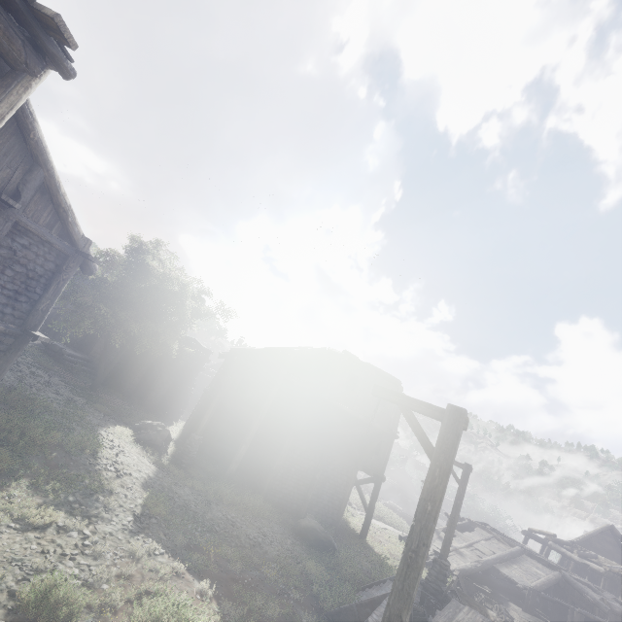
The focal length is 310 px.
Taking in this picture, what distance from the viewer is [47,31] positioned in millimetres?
5605

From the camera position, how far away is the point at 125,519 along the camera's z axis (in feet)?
32.3

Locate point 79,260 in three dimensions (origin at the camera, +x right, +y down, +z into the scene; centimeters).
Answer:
(-780, -168, 1046)

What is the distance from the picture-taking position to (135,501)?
11047mm

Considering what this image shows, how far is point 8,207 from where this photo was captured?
8117mm

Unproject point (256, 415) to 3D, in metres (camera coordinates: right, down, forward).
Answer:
(-3.31, 6.29, 18.73)

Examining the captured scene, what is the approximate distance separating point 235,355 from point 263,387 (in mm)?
2913

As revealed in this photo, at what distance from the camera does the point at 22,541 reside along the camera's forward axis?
7.13 meters

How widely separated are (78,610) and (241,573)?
5149mm

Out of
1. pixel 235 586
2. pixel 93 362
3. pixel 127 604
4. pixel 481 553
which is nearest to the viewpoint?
pixel 127 604

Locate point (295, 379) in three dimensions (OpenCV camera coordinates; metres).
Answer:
(-0.95, 4.32, 19.62)

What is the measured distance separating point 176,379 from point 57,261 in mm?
21599

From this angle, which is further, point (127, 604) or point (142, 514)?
point (142, 514)

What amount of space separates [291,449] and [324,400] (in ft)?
12.7

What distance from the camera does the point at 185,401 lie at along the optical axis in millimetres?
28406

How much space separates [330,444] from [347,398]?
3.60 meters

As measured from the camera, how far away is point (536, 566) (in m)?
19.7

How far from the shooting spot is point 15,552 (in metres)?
6.75

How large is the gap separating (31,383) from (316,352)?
15359mm

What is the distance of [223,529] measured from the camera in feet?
41.8

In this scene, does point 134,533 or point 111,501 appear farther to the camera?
point 111,501

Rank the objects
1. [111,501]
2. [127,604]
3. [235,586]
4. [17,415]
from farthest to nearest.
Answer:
[17,415] → [111,501] → [235,586] → [127,604]
